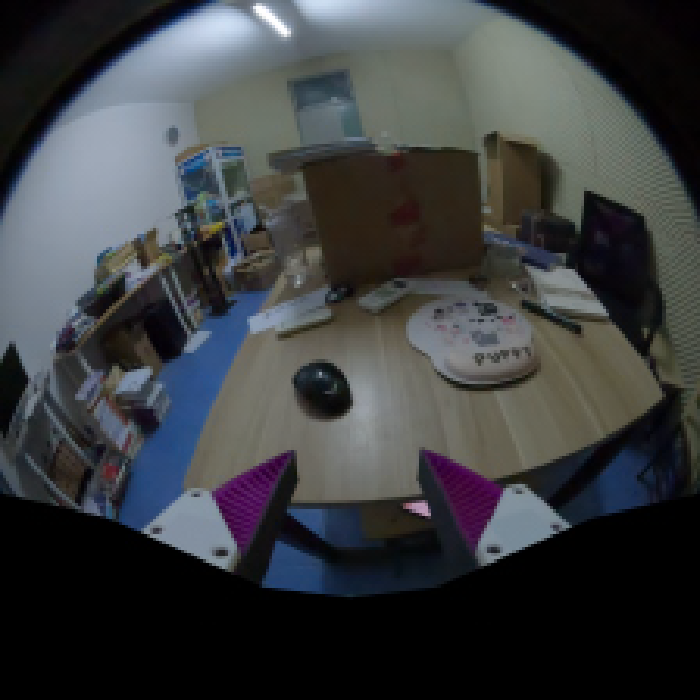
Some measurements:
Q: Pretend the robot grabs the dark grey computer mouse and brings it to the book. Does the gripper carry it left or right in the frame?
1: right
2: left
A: 1
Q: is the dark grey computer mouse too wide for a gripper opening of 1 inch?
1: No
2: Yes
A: 2
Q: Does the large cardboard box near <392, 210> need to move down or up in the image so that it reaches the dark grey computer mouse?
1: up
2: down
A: 2
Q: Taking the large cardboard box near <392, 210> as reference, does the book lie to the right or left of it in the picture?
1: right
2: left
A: 1
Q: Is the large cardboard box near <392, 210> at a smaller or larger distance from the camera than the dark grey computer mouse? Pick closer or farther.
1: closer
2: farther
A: 2
